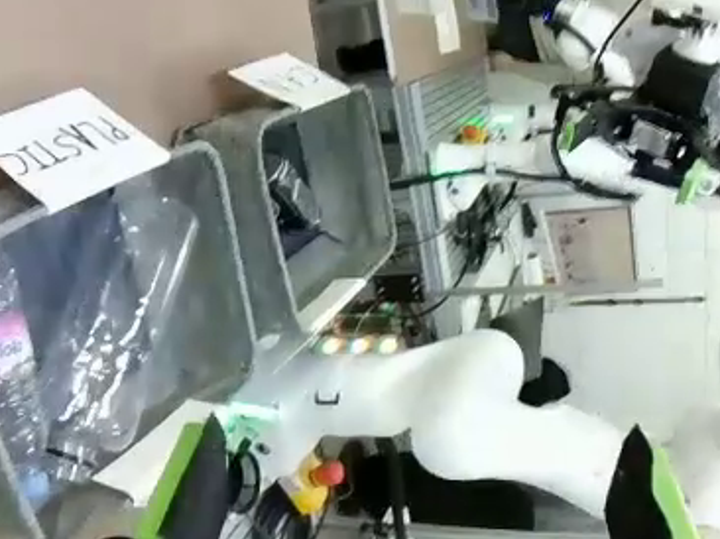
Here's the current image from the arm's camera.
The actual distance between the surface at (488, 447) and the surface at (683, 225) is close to 2.629 metres.
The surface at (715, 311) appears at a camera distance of 3.092 metres.
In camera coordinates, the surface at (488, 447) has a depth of 0.780 metres.
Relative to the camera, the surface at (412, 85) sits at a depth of 1.853 metres.
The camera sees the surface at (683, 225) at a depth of 3.015 metres.
